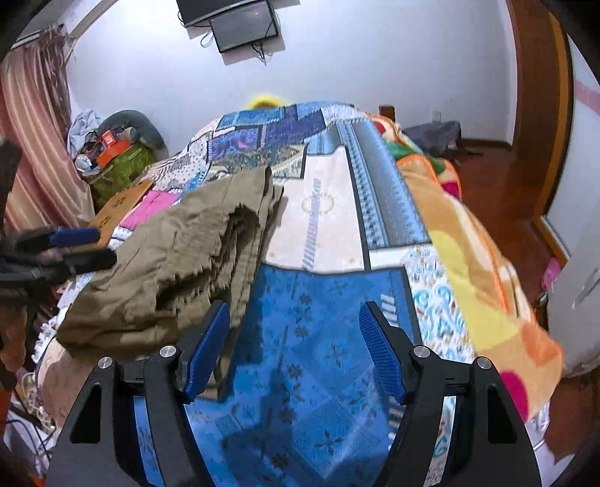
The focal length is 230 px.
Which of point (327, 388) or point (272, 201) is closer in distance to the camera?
point (327, 388)

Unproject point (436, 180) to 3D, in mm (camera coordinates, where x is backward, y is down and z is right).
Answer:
(-337, -121, 253)

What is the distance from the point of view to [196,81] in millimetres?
1211

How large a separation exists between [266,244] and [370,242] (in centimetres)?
13.3

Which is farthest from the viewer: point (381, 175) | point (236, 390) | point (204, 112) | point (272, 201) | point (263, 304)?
point (204, 112)

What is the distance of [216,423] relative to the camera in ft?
0.40

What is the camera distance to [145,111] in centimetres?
131.0

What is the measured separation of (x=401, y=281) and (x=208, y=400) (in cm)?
20.6

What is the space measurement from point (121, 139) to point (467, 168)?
2503 mm

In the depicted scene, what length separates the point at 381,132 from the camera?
44.0 cm

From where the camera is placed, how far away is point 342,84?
4.102 feet

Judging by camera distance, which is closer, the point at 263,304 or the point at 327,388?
the point at 327,388

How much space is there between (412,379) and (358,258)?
7.98 inches

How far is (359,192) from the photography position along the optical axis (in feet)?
1.15

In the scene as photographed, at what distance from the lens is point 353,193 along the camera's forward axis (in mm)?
353

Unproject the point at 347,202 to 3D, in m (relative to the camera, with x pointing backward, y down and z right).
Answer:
(-0.346, -0.073, 0.084)

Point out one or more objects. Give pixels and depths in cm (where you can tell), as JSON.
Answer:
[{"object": "pants", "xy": [180, 262]}, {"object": "blue quilt", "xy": [323, 337], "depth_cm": 19.0}]

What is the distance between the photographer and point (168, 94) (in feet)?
4.09
